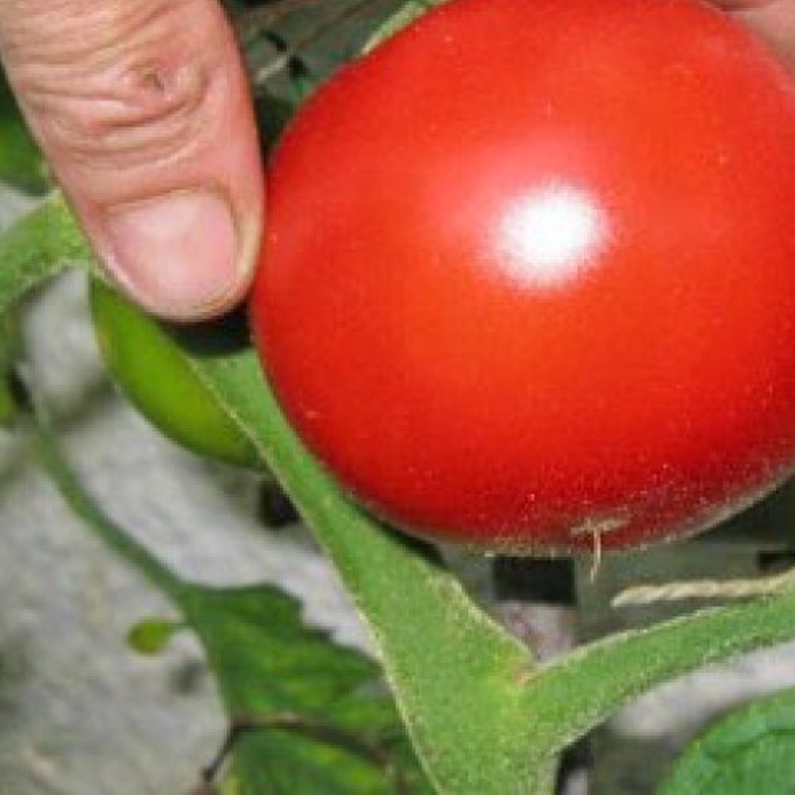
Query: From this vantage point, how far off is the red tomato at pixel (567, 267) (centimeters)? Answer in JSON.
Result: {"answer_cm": 40.5}
